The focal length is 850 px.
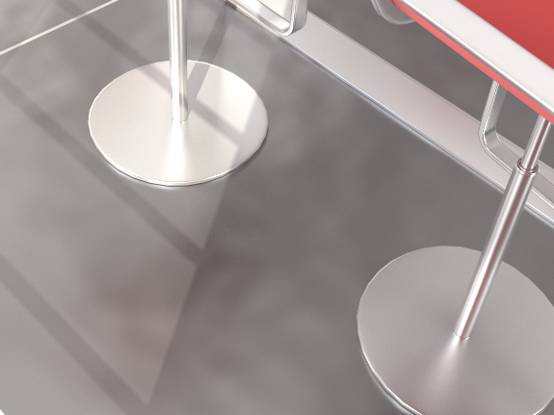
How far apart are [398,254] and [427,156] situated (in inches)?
12.3

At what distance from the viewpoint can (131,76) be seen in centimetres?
212

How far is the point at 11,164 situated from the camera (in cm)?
193

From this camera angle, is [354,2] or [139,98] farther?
[354,2]

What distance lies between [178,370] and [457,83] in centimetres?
107

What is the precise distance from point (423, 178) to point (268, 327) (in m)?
0.54

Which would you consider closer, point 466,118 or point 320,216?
point 320,216

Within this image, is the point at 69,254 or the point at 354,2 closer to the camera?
the point at 69,254

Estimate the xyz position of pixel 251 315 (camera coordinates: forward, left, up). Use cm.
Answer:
(171, 5, -21)

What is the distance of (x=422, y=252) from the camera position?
182 cm

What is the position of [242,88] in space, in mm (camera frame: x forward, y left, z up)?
(2118, 86, 297)

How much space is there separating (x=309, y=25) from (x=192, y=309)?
0.92 metres

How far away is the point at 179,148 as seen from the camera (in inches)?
77.6

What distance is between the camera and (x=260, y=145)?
78.8 inches

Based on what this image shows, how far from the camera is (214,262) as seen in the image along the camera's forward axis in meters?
1.78

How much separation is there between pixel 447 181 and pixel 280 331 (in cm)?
57

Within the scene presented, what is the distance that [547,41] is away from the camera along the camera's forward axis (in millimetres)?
1135

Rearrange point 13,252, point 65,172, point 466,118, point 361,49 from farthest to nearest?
point 361,49, point 466,118, point 65,172, point 13,252

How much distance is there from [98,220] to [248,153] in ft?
1.21

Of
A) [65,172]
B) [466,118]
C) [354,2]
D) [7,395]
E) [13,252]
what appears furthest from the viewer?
[354,2]

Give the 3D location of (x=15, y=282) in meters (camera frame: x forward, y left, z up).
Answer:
(1.72, 0.51, -0.15)

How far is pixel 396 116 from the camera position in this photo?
6.89 ft

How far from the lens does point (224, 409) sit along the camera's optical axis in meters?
1.57
